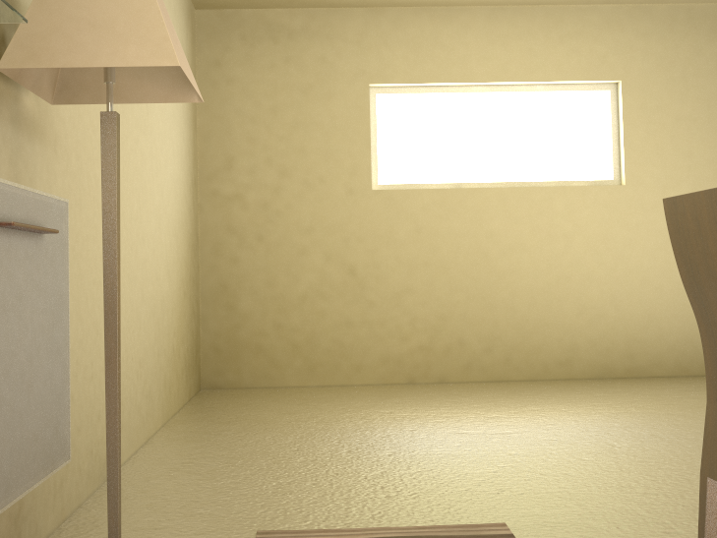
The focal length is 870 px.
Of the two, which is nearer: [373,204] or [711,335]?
[711,335]

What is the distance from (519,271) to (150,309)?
3.22m

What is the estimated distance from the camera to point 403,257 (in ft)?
22.6

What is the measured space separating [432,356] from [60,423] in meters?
5.23

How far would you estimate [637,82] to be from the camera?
22.9 feet

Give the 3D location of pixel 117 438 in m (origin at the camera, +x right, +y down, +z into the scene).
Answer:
(-0.71, 0.50, 2.57)

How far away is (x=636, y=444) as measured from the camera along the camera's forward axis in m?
4.33

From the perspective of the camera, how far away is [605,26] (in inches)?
275

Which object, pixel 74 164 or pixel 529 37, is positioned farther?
pixel 529 37

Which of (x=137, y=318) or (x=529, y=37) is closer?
(x=137, y=318)

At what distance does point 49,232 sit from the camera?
167 centimetres

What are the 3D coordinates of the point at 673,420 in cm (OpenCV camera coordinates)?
(178, 85, 499)

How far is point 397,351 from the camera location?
6877mm

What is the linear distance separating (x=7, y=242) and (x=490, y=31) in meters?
5.97

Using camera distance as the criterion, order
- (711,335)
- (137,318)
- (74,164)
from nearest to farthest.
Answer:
(711,335) < (74,164) < (137,318)

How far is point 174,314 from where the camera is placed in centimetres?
560

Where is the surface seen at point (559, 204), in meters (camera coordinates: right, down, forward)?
(1.60, -0.52, 6.95)

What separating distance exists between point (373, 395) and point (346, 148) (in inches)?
77.5

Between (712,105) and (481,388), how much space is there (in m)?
2.96

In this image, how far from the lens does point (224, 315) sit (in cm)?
681

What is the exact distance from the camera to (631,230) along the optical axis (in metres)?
6.97

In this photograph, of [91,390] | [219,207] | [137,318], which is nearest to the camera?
[91,390]

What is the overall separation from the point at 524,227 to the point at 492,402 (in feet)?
5.61
